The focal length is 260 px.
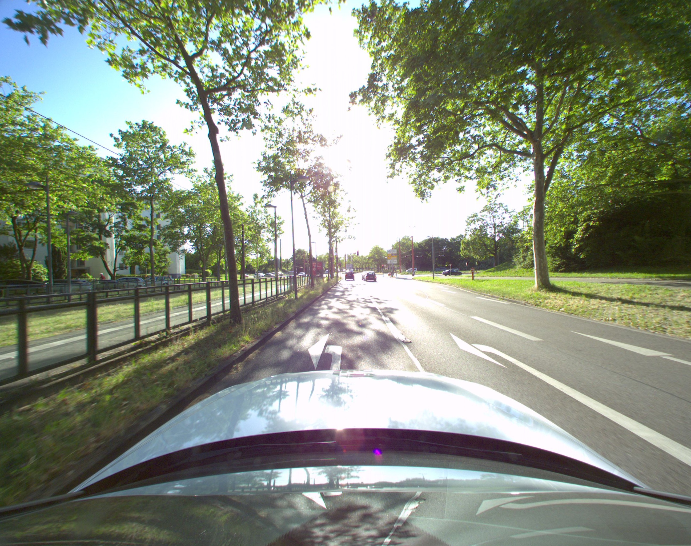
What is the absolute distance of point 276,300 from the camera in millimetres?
11138

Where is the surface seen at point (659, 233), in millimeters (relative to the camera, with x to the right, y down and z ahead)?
(22436, -2711, 18768)

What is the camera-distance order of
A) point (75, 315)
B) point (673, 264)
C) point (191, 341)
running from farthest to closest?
point (673, 264)
point (75, 315)
point (191, 341)

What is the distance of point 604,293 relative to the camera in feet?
34.6

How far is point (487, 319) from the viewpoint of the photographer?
8.24 meters

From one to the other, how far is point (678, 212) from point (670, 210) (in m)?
0.42

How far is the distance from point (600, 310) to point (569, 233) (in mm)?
18109

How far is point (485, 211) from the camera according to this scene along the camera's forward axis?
143 feet

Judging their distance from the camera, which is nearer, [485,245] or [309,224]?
[309,224]

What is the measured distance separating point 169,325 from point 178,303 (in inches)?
327

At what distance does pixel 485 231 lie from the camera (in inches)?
1735

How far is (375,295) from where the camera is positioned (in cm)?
1675

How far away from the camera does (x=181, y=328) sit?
5.27 metres

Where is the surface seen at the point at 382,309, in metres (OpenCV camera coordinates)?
(1.33, 1.53, 10.63)

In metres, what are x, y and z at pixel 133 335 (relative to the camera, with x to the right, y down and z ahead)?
(-4.02, 1.17, 4.80)

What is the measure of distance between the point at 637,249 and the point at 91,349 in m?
29.7

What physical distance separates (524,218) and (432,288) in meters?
8.50

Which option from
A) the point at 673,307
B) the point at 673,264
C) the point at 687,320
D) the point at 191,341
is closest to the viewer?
the point at 191,341

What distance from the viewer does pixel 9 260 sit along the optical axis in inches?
1337

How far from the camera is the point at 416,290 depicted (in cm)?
1975

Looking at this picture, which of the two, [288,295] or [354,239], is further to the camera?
[354,239]

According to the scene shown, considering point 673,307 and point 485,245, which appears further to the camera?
point 485,245

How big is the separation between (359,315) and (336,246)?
41.0 metres
